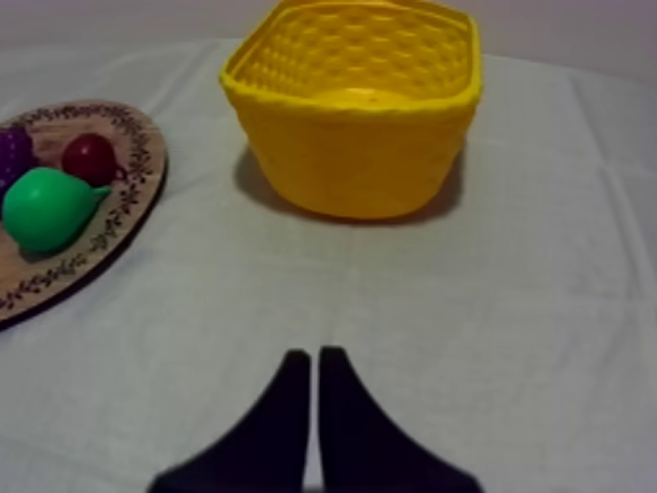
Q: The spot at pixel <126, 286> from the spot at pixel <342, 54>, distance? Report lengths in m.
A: approximately 0.306 meters
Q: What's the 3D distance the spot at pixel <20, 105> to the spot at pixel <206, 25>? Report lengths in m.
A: approximately 0.261 meters
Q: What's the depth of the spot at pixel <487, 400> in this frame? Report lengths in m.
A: approximately 0.276 meters
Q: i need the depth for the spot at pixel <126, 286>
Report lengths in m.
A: approximately 0.336 meters
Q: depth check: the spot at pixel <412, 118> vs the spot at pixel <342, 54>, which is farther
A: the spot at pixel <342, 54>
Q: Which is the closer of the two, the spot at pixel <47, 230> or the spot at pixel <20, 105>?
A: the spot at pixel <47, 230>
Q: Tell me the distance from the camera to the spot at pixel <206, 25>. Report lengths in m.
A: approximately 0.609 meters
